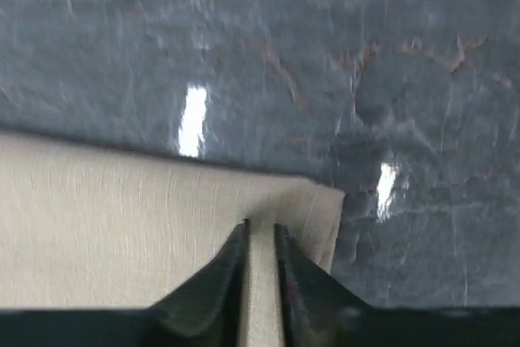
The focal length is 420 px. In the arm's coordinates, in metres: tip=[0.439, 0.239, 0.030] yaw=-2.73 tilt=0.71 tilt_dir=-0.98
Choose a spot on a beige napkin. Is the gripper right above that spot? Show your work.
Beige napkin: at (40, 223)
Going straight down, the gripper lands at: (267, 225)
Error right in the picture ~ -0.096 m
Error up in the picture ~ -0.002 m
Picture right, in the arm's axes = (cos(yaw), sin(yaw)) = (cos(-2.73), sin(-2.73)) = (-0.916, -0.400)
Picture up, in the arm's axes = (-sin(yaw), cos(yaw)) = (0.400, -0.916)
Move = error right * picture right + error up * picture up = -0.096 * (-0.916, -0.400) + (-0.002) * (0.400, -0.916) = (0.087, 0.040) m
Goal = tip + move = (0.439, 0.239) + (0.087, 0.040) = (0.526, 0.279) m
Length of the move = sqrt(0.087**2 + 0.040**2) = 0.096 m
Lined up (within 0.02 m)? 0.096 >= 0.02, so no
